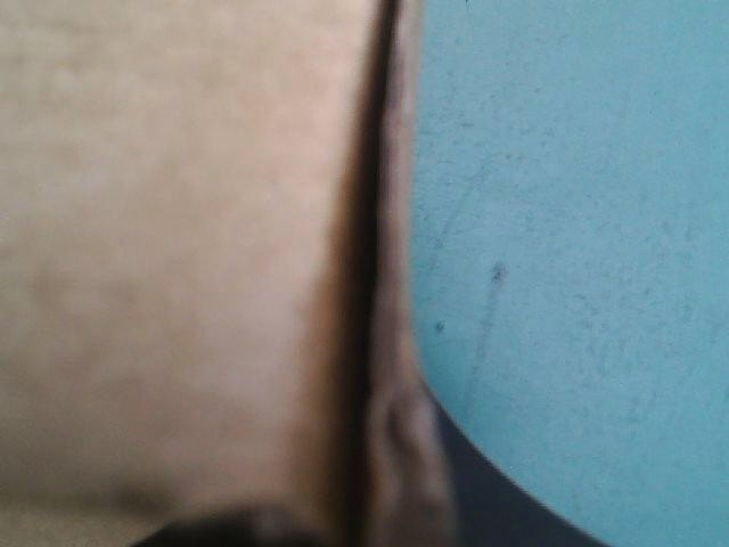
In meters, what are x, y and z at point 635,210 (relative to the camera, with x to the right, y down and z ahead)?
(0.131, -0.018, 0.272)

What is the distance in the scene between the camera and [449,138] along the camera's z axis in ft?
0.937

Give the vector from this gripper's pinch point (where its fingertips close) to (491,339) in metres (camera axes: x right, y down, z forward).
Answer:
(0.059, 0.011, 0.144)

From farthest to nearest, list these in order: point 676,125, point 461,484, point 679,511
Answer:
point 676,125 > point 679,511 > point 461,484

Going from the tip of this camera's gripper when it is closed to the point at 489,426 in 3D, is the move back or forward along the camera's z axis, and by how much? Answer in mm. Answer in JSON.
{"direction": "forward", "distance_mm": 137}

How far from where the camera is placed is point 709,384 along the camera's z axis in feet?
0.838

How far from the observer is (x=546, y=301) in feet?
0.878

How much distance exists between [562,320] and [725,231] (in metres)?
0.088

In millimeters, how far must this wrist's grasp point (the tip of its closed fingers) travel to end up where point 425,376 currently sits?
149

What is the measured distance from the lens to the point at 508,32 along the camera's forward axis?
0.963 ft

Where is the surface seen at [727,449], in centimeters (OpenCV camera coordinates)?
(16.1, 8.9, 25.0)

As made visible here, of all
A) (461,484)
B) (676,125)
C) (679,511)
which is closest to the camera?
(461,484)

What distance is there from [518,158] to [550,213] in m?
0.031

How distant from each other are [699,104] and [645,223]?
68 mm

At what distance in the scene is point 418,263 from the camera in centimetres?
27.5

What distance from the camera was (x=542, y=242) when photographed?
273mm

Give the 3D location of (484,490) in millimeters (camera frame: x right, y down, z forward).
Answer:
(16, 32, 73)

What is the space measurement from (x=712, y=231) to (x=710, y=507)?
0.123 metres

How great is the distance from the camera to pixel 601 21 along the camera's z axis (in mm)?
291

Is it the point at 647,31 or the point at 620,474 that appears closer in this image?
the point at 620,474

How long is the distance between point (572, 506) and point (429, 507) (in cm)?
21.8

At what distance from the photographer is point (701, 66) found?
0.283 meters

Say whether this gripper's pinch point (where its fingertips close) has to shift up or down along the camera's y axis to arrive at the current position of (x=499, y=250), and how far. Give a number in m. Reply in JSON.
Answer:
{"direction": "up", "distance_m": 0.031}

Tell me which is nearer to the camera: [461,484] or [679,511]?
[461,484]

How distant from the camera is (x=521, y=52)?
0.291 m

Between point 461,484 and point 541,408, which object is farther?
point 541,408

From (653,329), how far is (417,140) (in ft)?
0.468
